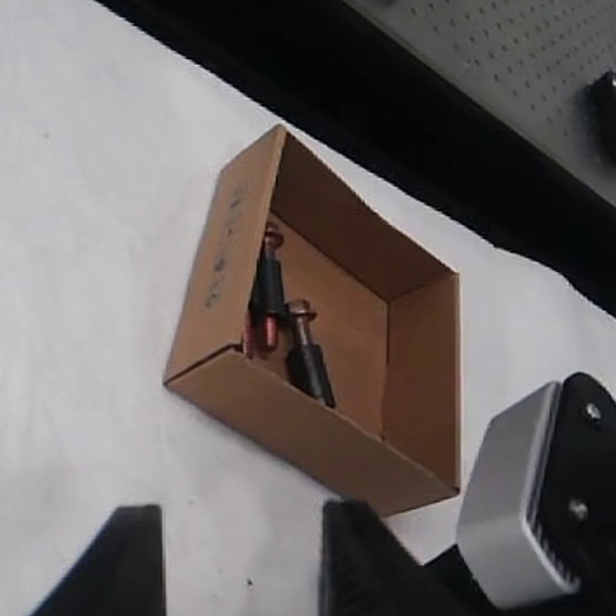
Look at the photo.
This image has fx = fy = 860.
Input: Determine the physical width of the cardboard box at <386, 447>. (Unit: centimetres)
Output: ~15.9cm
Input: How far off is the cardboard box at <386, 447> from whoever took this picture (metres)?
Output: ~0.396m
